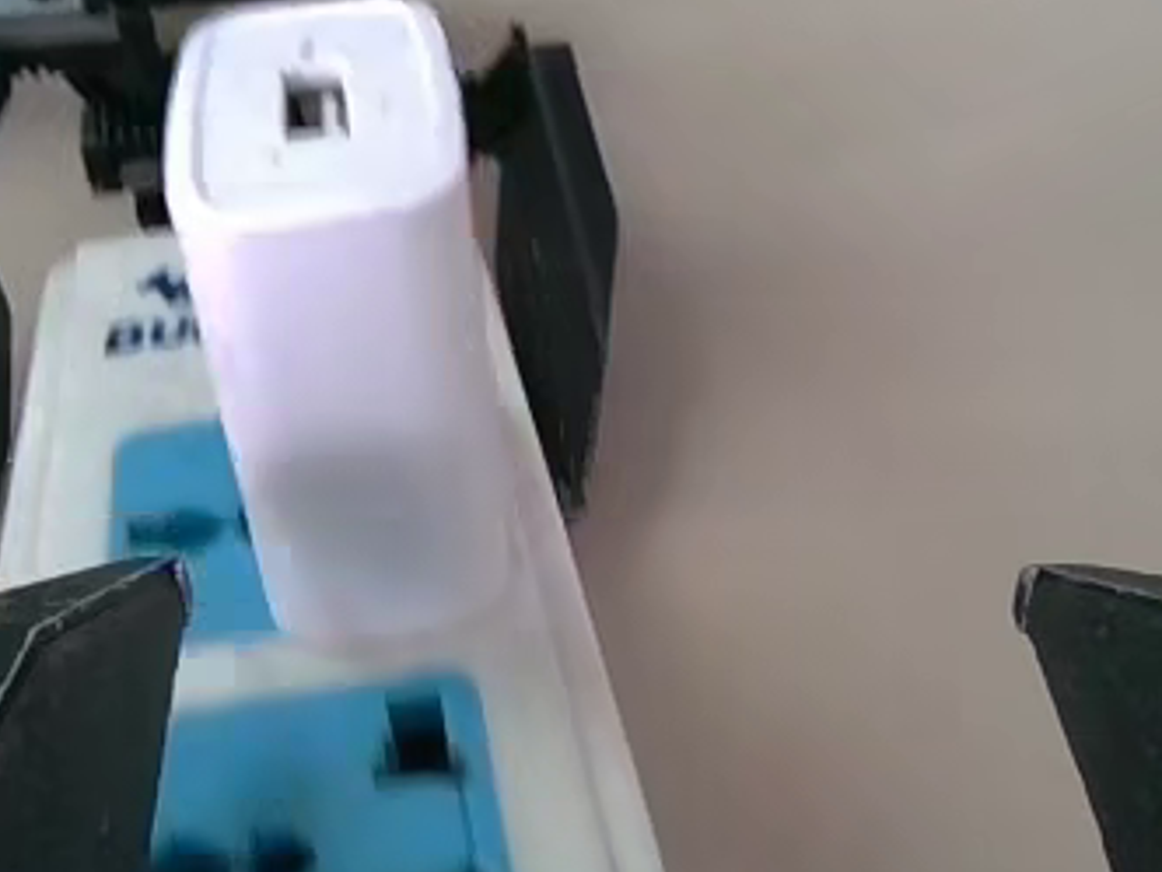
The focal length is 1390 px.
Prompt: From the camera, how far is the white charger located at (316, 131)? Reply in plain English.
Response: It's roughly 4.9 inches from the lens.

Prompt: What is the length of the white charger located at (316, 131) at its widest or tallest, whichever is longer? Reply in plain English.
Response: around 2.5 inches

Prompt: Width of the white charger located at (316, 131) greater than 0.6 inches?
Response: yes

